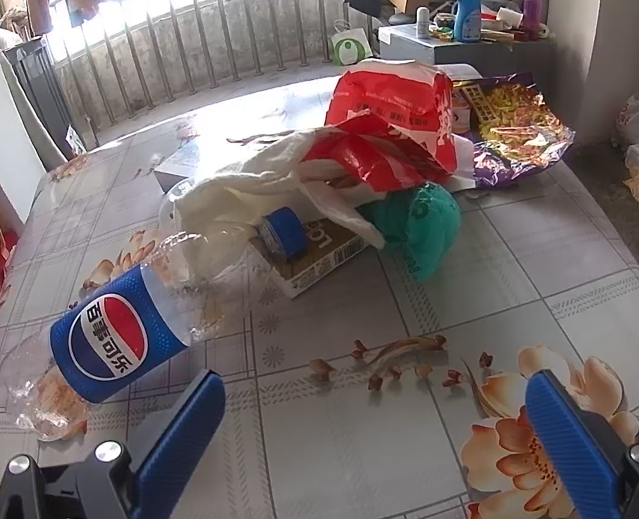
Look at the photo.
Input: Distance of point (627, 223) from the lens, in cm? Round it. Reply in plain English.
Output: The camera is separated from point (627, 223) by 86 cm.
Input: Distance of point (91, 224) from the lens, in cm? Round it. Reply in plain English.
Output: The camera is separated from point (91, 224) by 39 cm.
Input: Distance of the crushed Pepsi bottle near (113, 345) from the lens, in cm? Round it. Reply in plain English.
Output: The camera is separated from the crushed Pepsi bottle near (113, 345) by 19 cm.
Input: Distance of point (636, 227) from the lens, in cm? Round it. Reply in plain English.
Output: The camera is separated from point (636, 227) by 84 cm.
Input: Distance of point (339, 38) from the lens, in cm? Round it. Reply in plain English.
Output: The camera is separated from point (339, 38) by 203 cm.
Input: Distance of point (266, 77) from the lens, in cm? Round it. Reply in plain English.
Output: The camera is separated from point (266, 77) by 211 cm.
